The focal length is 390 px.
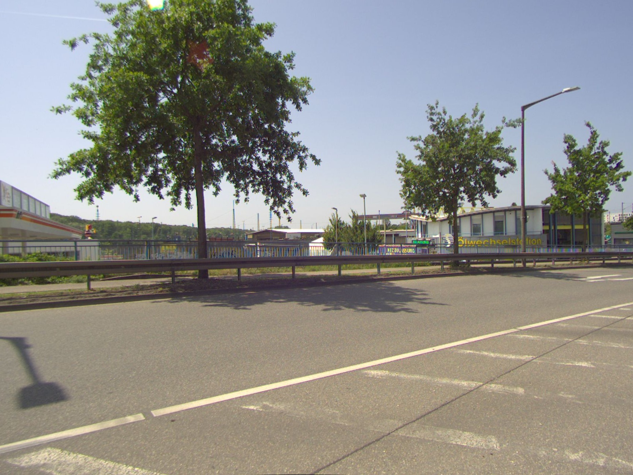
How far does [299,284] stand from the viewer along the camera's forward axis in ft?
39.0

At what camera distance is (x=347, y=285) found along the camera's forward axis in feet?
39.0

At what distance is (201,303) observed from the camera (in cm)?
850

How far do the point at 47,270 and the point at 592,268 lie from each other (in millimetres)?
23312

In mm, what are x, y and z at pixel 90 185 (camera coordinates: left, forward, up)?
(6318, 10680, 1410)

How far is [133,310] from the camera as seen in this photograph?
735cm

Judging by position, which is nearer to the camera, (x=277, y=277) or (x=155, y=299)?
(x=155, y=299)

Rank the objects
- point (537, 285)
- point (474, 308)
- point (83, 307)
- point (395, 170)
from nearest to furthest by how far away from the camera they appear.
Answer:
1. point (83, 307)
2. point (474, 308)
3. point (537, 285)
4. point (395, 170)

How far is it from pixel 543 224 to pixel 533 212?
5066 mm

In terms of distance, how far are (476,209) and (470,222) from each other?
1551mm

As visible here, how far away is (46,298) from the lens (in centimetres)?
784

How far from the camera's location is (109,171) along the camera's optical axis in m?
11.0

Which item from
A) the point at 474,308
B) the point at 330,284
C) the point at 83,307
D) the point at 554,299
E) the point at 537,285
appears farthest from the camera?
the point at 537,285

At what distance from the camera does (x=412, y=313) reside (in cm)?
790

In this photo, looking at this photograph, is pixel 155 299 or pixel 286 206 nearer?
pixel 155 299

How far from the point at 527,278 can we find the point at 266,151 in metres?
10.8

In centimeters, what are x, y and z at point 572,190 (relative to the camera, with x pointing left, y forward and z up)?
(-1581, 2476, 281)

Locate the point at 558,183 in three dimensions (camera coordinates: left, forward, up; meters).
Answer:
(-14.99, 24.78, 3.20)

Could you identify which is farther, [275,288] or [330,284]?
[330,284]

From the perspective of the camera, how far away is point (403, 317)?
7505 millimetres

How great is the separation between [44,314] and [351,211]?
39.4 m

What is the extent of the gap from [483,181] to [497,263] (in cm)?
484

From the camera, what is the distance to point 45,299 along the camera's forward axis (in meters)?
7.82
